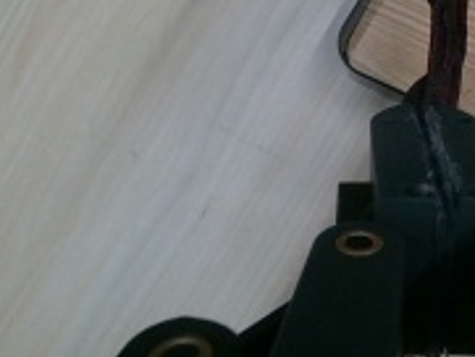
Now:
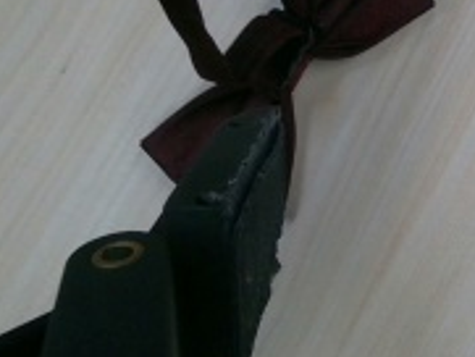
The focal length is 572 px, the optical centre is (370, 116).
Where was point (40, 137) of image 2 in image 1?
[185, 266]
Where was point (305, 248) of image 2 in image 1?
hidden
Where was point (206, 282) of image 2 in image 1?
on the gripper
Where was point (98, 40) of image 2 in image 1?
[229, 192]
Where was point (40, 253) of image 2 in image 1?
hidden
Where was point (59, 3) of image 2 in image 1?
[198, 163]
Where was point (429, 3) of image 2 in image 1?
out of view
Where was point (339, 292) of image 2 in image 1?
out of view
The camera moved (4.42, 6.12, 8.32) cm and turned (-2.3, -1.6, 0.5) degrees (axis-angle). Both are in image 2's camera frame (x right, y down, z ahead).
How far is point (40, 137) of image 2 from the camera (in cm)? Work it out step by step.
Match in image 1: (185, 266)
Lens distortion: small
Without the rotation = (185, 266) rotated by (2.3, 1.6, -0.5) degrees = (205, 242)
Shift in x = 205 - 40 = 165 px
Pixels from centre = 205 - 370 = -165 px
Depth = (focal length * move right - pixels from centre * move ahead) / shift = (572 * 4.42 - (-165) * 8.32) / 165 = (2528.24 - (-1372.8)) / 165 = 3901.04 / 165 = 23.6 cm
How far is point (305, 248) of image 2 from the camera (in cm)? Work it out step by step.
Match in image 1: hidden, so can't triangulate
Depth by eye: about 21.9 cm
